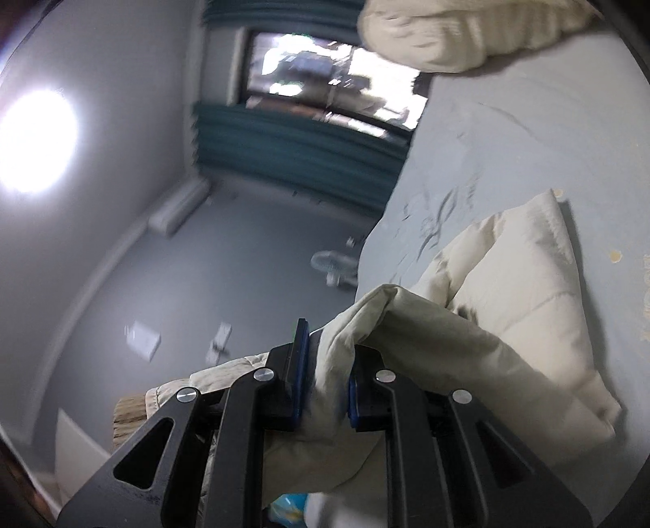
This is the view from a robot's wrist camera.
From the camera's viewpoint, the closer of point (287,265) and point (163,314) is point (163,314).
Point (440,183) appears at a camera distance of 0.54 m.
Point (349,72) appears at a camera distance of 1.97 m.
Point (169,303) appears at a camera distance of 1.73 m.
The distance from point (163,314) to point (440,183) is 2.00 m.
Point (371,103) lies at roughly 2.19 m from the camera.
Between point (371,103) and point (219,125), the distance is 1.66 m.
